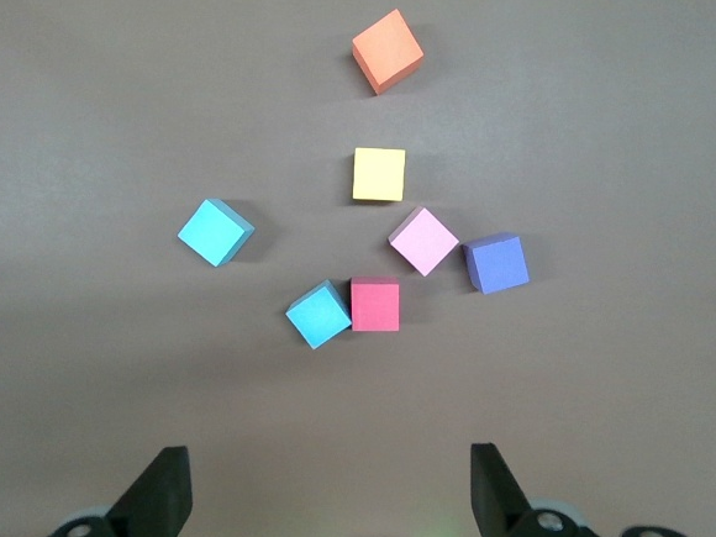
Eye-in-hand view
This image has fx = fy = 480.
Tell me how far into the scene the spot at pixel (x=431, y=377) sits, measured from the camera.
approx. 665 mm
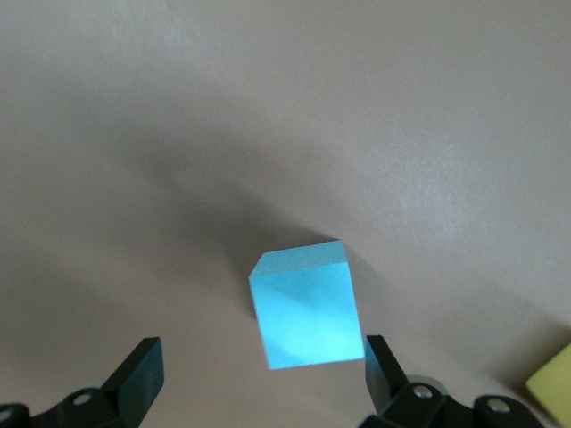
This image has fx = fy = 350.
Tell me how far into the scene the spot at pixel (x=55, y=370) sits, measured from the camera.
approx. 291 mm
